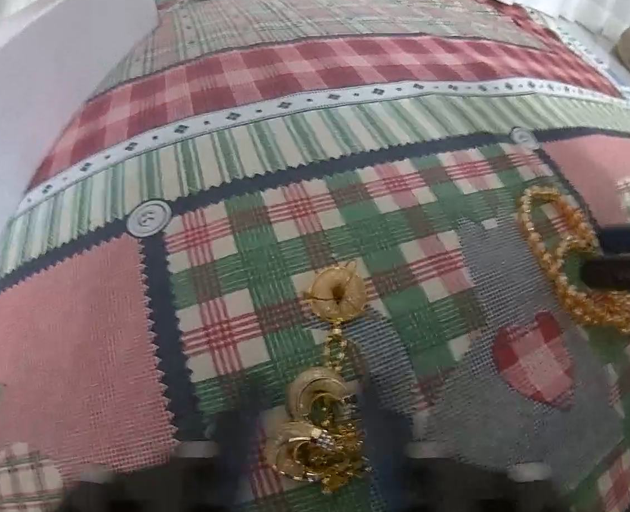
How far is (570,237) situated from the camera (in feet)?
0.510

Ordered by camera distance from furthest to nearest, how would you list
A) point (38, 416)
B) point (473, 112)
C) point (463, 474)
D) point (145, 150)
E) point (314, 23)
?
1. point (314, 23)
2. point (473, 112)
3. point (145, 150)
4. point (38, 416)
5. point (463, 474)

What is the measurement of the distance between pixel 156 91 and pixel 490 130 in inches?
9.28

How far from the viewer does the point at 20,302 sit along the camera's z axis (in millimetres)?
128

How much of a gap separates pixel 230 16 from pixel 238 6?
1.69 inches

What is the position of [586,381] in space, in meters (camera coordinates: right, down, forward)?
(0.128, 0.053, 0.114)

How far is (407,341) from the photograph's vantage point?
0.126 metres

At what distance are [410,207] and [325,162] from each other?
0.162 ft

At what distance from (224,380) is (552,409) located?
136 millimetres

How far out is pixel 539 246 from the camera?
152 millimetres

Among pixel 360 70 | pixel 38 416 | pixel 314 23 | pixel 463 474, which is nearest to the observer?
pixel 463 474

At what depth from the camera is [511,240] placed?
15.3 cm

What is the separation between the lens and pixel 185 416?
0.108 m

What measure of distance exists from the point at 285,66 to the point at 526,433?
10.48 inches

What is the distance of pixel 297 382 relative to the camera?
0.371ft

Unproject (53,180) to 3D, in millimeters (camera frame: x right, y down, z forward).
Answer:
(-168, -55, 172)

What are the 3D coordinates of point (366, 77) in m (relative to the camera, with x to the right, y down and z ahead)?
(0.037, -0.130, 0.223)

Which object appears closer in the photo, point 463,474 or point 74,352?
point 463,474

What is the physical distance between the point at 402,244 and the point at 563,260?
9.4 cm

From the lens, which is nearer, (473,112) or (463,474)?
(463,474)

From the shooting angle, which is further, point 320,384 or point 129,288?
point 129,288

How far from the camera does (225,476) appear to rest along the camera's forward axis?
6.7cm

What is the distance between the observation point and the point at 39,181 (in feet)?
0.566
